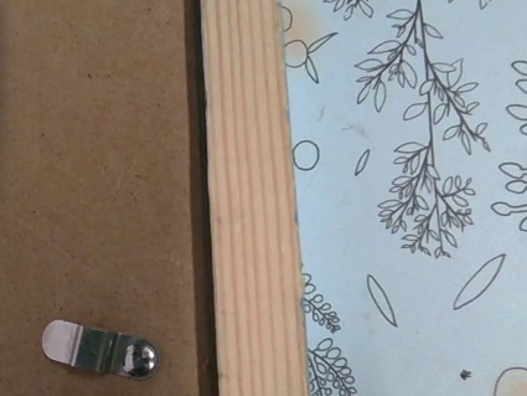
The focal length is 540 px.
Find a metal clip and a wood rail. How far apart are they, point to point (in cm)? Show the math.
Metal clip: pixel (101, 351), depth ≈ 9.7 cm
Wood rail: pixel (256, 284), depth ≈ 9.3 cm
Difference across the image ≈ 3.0 cm
Depth difference = 9.7 - 9.3 = 0.4 cm
Total distance = sqrt(difference across the image^2 + depth difference^2) = sqrt(3.0^2 + 0.4^2) = 3.0 cm
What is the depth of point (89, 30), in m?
0.112
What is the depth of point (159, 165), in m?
0.105
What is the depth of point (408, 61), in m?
0.110
